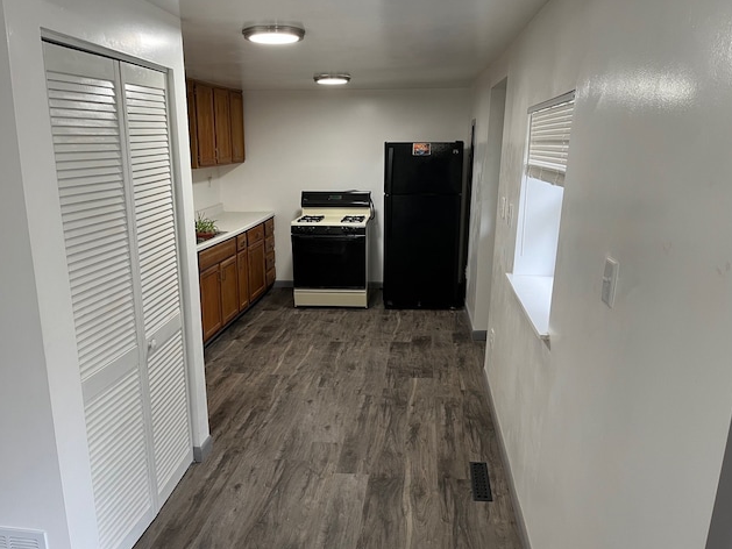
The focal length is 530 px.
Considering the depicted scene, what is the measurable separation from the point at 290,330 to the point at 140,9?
3.16m

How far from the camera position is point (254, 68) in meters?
3.95

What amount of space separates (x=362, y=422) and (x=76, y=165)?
2156 mm

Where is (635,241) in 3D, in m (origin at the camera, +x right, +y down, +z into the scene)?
(0.59, -0.07, 1.16)

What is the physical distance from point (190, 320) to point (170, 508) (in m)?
0.87

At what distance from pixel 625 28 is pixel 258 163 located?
5030mm

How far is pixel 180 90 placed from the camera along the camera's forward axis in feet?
7.95

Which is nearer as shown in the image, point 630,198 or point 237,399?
point 630,198

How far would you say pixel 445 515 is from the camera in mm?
2391

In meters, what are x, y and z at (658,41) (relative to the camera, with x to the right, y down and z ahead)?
(0.61, -0.49, 1.10)

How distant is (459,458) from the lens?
9.29 feet

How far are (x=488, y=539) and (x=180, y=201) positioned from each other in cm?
202

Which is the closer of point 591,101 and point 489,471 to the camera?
point 591,101

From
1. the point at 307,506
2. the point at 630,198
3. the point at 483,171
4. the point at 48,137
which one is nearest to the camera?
the point at 630,198

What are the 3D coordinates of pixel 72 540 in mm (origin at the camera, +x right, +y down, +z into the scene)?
(-950, 862, 1711)

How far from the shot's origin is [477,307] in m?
4.52

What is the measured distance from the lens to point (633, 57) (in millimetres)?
1236

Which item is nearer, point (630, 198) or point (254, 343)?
point (630, 198)

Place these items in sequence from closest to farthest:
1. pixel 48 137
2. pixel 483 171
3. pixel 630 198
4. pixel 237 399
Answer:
pixel 630 198 < pixel 48 137 < pixel 237 399 < pixel 483 171

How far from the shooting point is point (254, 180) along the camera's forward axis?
5.98 meters

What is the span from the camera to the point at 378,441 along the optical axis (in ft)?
9.86

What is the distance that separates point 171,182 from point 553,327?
5.69 feet

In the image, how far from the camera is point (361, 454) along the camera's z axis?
2.88m
